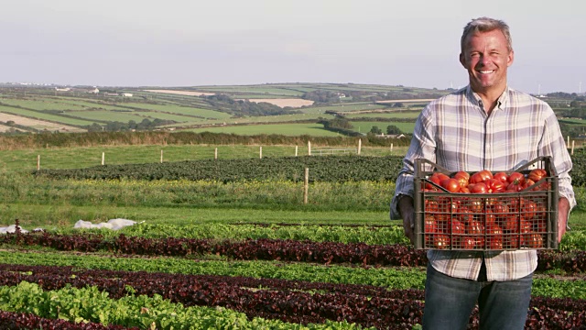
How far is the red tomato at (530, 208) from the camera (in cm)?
414.5
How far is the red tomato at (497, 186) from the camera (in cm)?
417.6
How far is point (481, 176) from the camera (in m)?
4.207
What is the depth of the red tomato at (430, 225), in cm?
416.8
